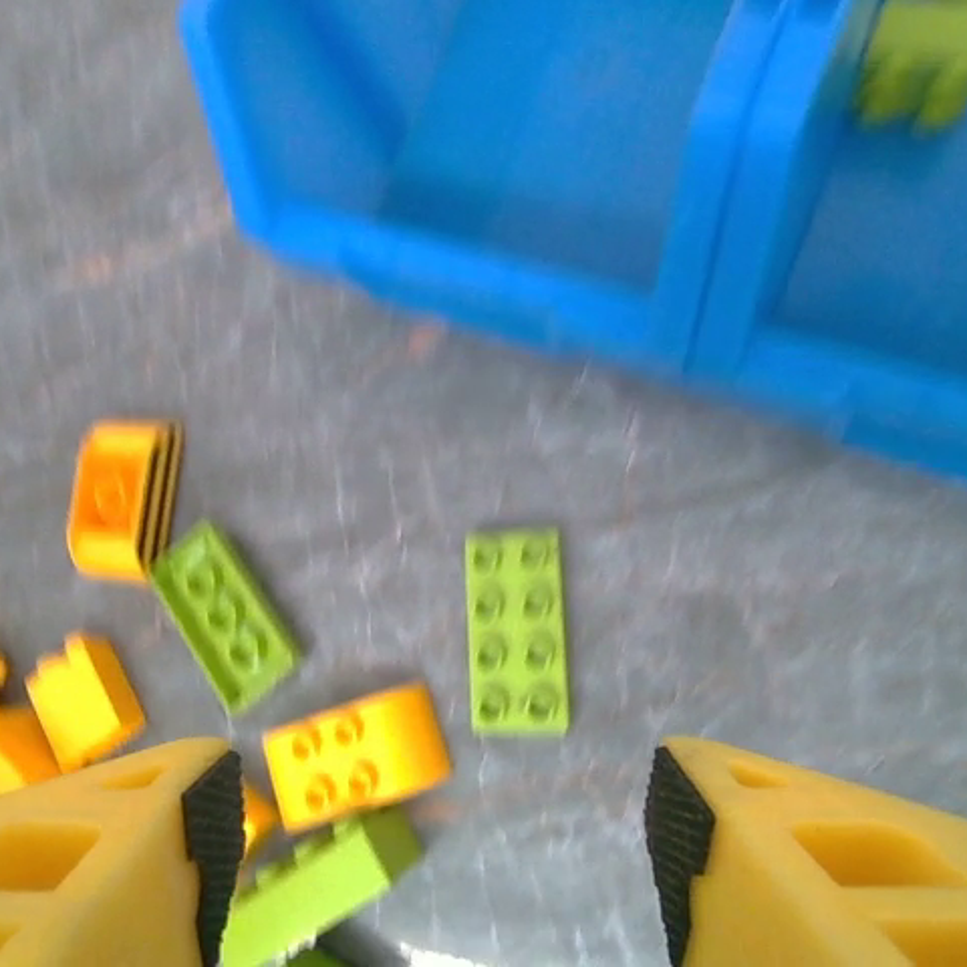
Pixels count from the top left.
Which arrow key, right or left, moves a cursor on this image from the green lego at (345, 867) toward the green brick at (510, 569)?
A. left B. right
B
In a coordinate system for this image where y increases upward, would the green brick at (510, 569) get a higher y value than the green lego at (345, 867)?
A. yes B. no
A
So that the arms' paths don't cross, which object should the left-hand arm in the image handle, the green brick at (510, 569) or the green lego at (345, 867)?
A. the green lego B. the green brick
A
